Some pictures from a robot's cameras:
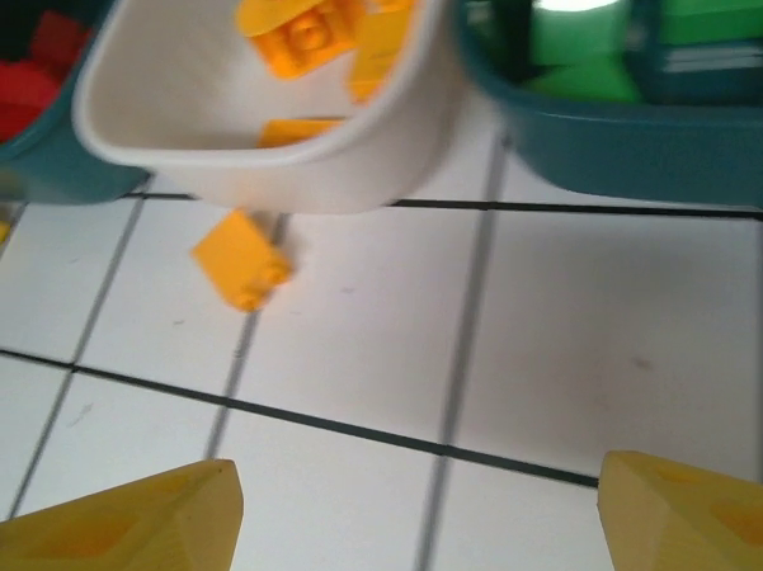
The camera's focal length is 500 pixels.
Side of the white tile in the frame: right.
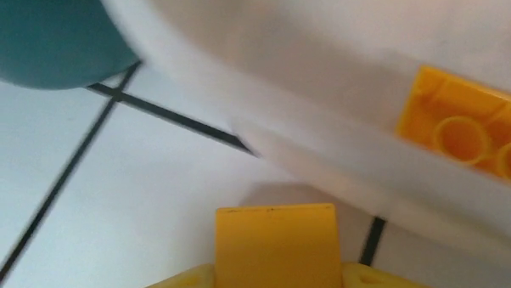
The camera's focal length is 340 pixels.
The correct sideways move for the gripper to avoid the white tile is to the right.
